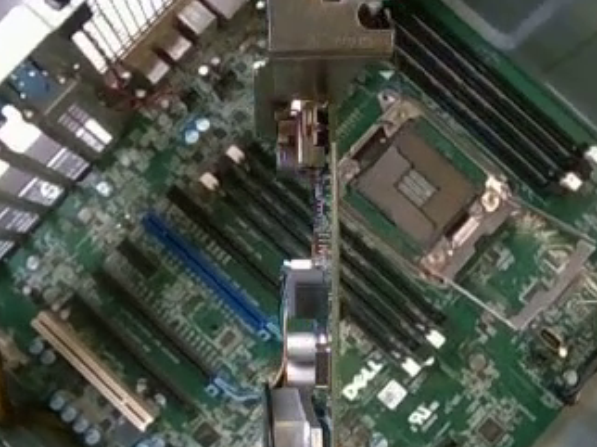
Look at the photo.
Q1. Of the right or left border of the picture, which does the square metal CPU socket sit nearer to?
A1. Right

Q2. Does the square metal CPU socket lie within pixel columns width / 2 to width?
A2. Yes

